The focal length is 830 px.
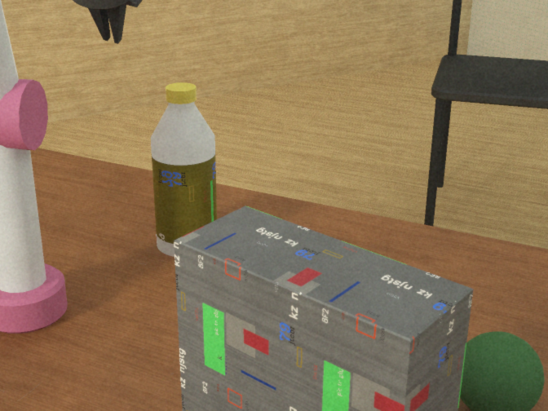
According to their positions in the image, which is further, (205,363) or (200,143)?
(200,143)

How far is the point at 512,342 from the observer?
2.032ft

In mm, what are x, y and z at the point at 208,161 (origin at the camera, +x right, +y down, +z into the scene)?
(-66, -45, 841)

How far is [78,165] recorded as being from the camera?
109.8 centimetres

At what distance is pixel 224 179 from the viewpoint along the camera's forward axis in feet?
9.58

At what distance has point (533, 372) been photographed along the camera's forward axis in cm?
60.9

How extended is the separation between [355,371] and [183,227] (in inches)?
18.66

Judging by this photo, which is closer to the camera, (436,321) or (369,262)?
(436,321)

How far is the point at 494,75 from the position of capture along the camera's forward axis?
97.54 inches

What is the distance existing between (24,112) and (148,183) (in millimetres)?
383

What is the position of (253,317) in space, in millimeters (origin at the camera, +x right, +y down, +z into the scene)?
(-11, 59, 441)

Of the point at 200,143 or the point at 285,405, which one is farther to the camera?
the point at 200,143

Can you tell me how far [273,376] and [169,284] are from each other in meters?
0.39

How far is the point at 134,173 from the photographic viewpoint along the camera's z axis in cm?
107.7

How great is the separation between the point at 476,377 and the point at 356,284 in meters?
0.23

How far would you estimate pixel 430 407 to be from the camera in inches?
16.46

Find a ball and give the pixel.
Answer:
[501,373]

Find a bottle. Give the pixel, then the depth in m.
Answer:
(183, 169), 0.830 m

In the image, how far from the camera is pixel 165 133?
826 millimetres
